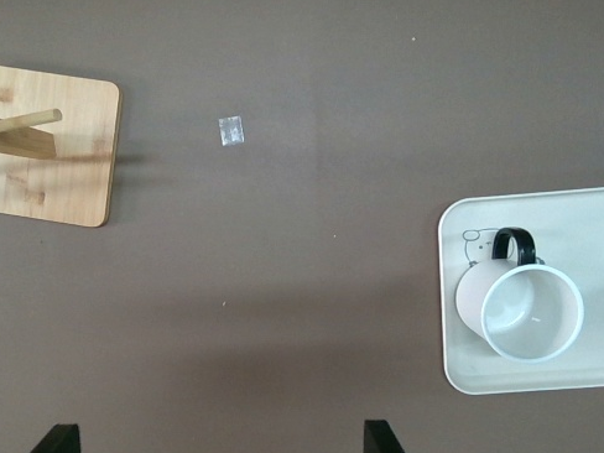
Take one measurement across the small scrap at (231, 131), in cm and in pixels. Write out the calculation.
Real span ~ 3.2 cm
Edge pixels: (229, 116), (234, 145)
Apparent span = sqrt((234 - 229)**2 + (145 - 116)**2) = 29 px
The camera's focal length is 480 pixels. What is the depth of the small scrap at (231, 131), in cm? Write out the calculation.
Depth = focal length * real span / apparent span = 480 * 3.2 / 29 = 53.0 cm
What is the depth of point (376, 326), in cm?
54.0
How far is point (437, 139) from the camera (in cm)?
51.8
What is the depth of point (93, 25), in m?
0.523
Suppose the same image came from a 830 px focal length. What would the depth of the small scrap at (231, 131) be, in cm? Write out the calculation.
Depth = focal length * real span / apparent span = 830 * 3.2 / 29 = 91.6 cm
